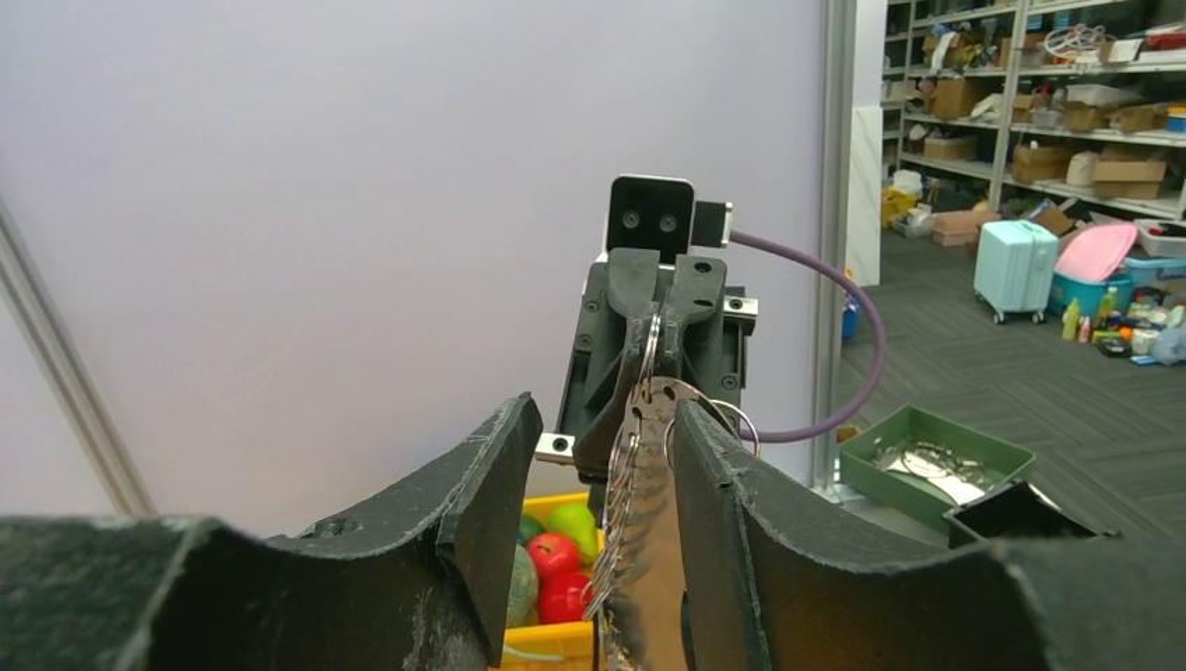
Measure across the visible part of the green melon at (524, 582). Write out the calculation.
True span: about 7.6 cm
Edges: (519, 625), (528, 556)
Apparent span = sqrt((528 - 519)^2 + (625 - 556)^2) = 70 px
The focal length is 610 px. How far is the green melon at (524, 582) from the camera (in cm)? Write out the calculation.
Distance from the camera = focal length * true span / apparent span = 610 * 7.6 / 70 = 66.2 cm
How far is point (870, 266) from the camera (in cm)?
409.8
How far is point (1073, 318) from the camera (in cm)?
312.5
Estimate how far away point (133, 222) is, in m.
0.736
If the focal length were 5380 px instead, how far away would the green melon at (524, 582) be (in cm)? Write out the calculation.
Distance from the camera = focal length * true span / apparent span = 5380 * 7.6 / 70 = 584.1 cm
